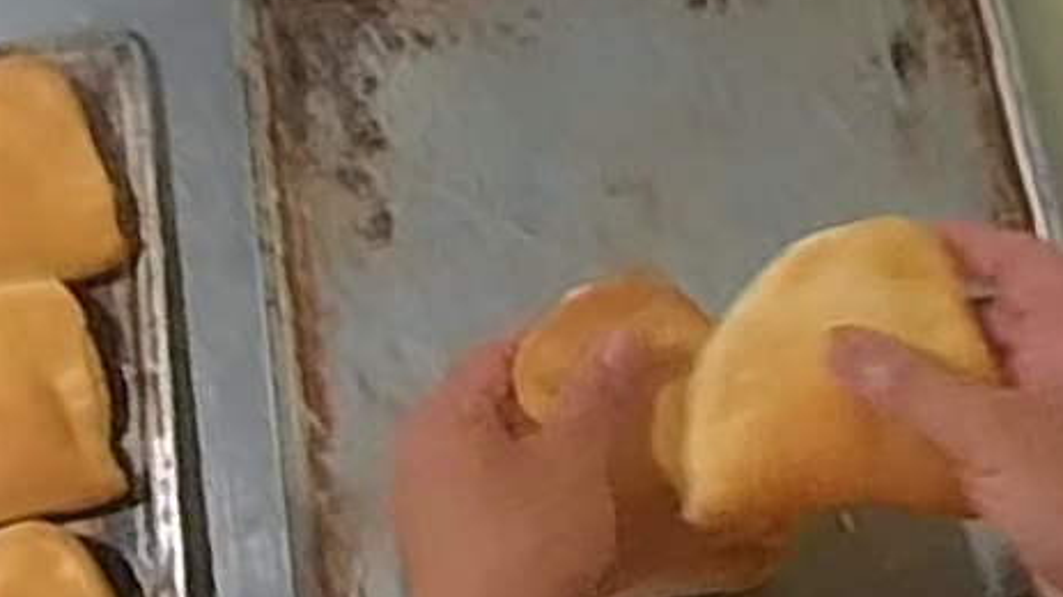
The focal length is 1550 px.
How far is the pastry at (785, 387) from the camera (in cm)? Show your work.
Edge pixels: (835, 226), (835, 515)
Actual size: about 9.0 cm
Size in pixels = 515 - 226 = 289 px
Distance = focal length * actual size / size in pixels = 1550 * 9.0 / 289 = 48.3 cm
